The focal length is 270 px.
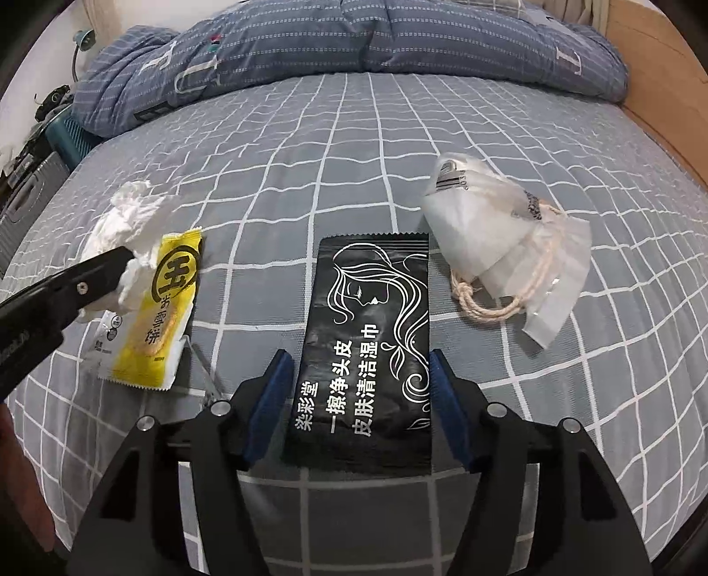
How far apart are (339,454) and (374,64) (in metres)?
0.667

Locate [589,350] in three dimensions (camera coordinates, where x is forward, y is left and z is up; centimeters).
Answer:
(10.7, -12.5, -3.3)

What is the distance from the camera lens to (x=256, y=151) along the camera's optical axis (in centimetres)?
24.1

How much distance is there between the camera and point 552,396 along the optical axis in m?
0.097

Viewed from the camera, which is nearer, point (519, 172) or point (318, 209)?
point (318, 209)

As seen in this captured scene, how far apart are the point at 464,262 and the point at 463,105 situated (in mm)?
351

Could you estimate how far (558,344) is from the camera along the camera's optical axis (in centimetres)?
11.1

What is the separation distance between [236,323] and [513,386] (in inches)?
5.41

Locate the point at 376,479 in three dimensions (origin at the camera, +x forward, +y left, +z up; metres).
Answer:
(0.086, -0.006, -0.073)

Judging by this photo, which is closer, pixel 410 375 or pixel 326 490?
pixel 326 490

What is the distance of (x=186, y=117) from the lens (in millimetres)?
426

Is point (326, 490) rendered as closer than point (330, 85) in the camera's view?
Yes

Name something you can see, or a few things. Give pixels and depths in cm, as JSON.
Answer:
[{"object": "white drawstring pouch", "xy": [500, 239], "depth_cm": 11.2}, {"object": "black wipe packet", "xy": [367, 350], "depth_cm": 11.6}, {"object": "yellow snack wrapper", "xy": [163, 310], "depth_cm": 13.0}]

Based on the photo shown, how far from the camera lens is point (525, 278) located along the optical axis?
110mm

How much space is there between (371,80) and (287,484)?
0.603 meters

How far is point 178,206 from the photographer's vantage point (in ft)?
0.645

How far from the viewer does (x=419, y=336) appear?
117mm

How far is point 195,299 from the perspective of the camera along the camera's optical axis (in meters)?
0.140
